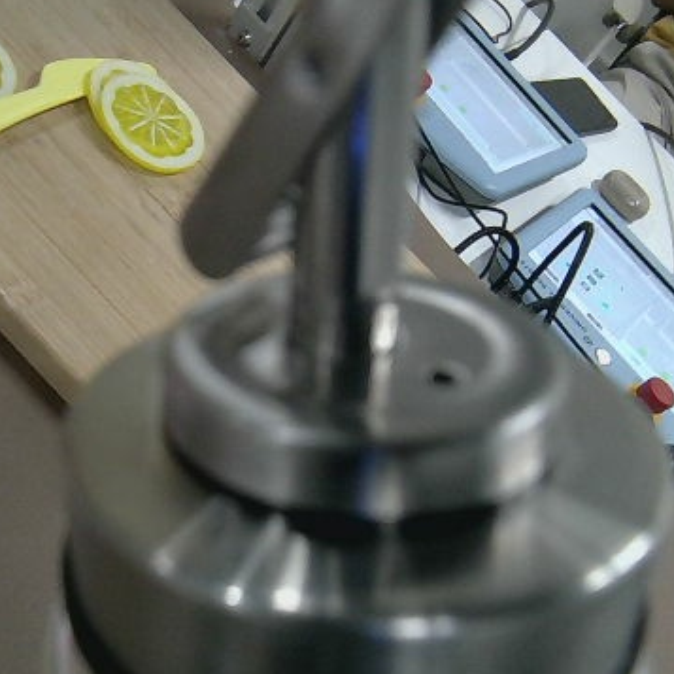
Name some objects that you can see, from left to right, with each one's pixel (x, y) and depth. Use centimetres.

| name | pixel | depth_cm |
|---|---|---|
| yellow lemon slice | [106, 68] | 43.6 |
| yellow lemon slice | [140, 114] | 43.4 |
| black smartphone | [572, 99] | 99.9 |

